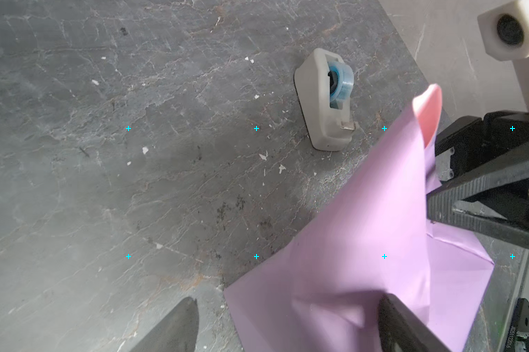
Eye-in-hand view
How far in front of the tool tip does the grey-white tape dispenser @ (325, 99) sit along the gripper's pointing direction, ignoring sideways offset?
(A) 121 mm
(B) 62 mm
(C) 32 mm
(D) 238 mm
D
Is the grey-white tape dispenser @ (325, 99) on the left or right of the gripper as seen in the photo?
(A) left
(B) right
B
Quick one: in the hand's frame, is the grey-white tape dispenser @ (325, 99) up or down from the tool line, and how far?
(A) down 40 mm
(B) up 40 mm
B
